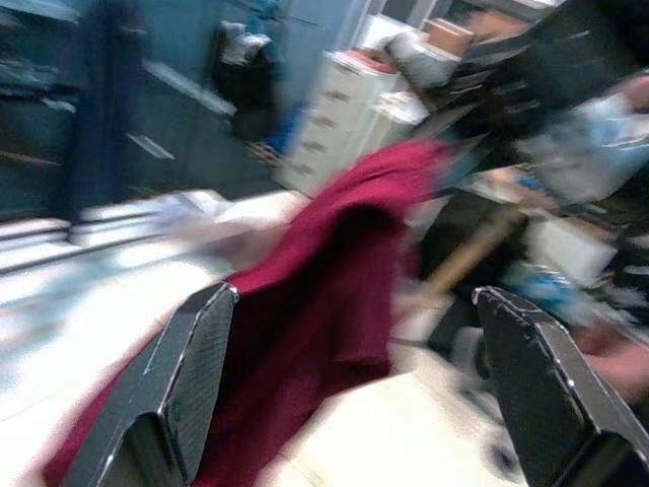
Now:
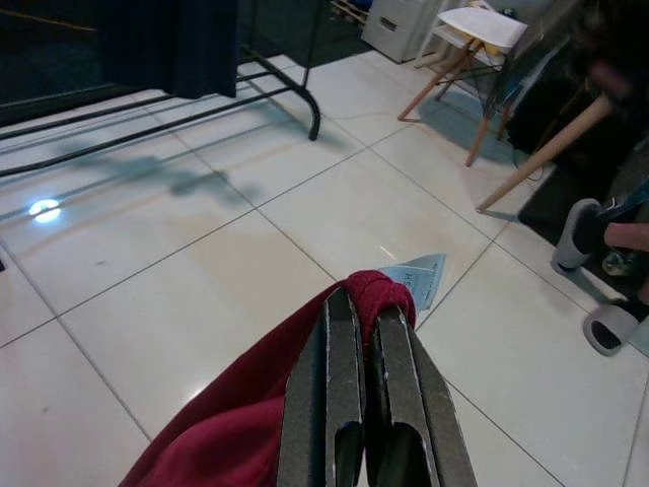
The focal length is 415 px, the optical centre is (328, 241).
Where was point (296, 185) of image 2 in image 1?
hidden
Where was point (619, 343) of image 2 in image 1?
hidden
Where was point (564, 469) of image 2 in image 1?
out of view
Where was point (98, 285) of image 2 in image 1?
out of view
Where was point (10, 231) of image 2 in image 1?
out of view
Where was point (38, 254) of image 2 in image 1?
out of view
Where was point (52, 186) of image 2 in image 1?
out of view
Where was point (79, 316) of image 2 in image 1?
out of view
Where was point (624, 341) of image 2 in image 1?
hidden
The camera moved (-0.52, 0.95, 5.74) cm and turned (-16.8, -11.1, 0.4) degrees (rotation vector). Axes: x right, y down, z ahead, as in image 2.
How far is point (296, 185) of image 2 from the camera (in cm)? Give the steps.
In image 1: hidden, so can't triangulate
Depth by eye ≈ 128.0 cm
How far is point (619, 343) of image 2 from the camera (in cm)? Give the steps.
In image 1: hidden, so can't triangulate
Depth by eye ≈ 121.9 cm
